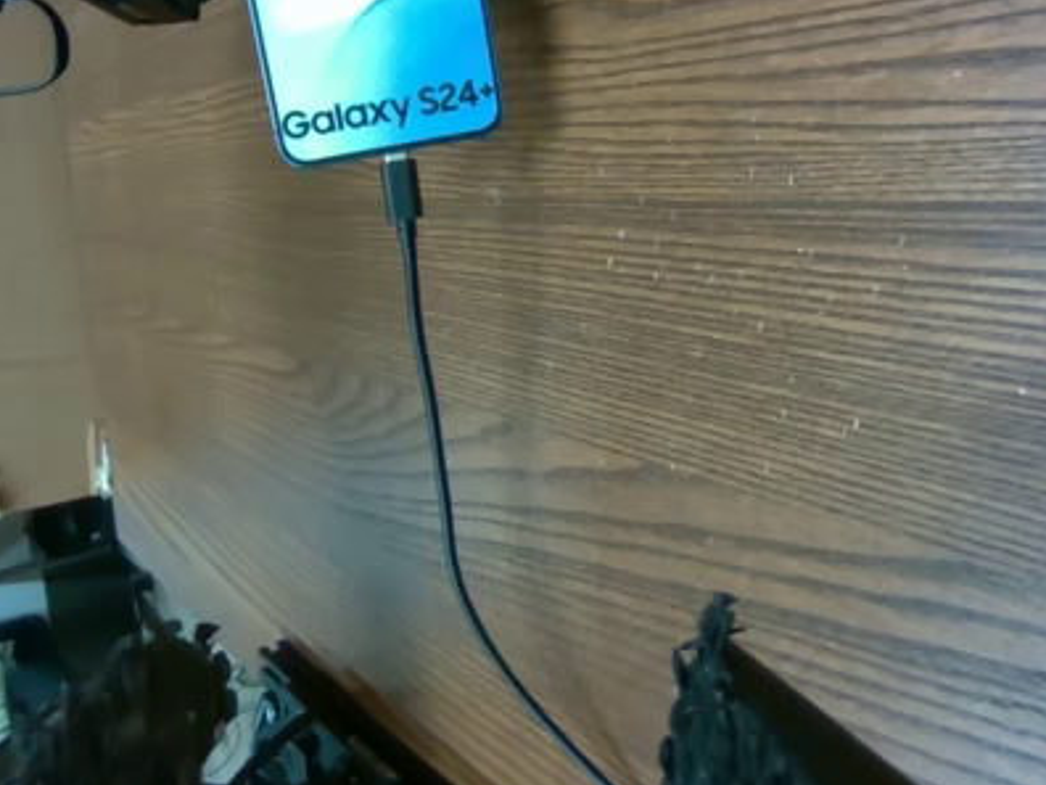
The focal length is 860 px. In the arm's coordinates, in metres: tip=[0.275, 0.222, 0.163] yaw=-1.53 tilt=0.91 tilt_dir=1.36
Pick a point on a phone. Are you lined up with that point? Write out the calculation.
Phone: pixel (368, 9)
Going straight down, the gripper lands at: (1029, 406)
Offset right in the picture ≈ -0.178 m
Offset up in the picture ≈ 0.102 m
Picture right, in the arm's axes = (cos(yaw), sin(yaw)) = (cos(-1.53), sin(-1.53)) = (0.041, -0.999)
Picture up, in the arm's axes = (-sin(yaw), cos(yaw)) = (0.999, 0.041)
Move = offset right · picture right + offset up · picture up = -0.178 · (0.041, -0.999) + 0.102 · (0.999, 0.041) = (0.095, 0.182) m
Goal = tip + move = (0.275, 0.222) + (0.095, 0.182) = (0.370, 0.404) m
Length of the move = √(0.095² + 0.182²) = 0.205 m
Lined up (within 0.02 m)? 0.205 ≥ 0.02, so no
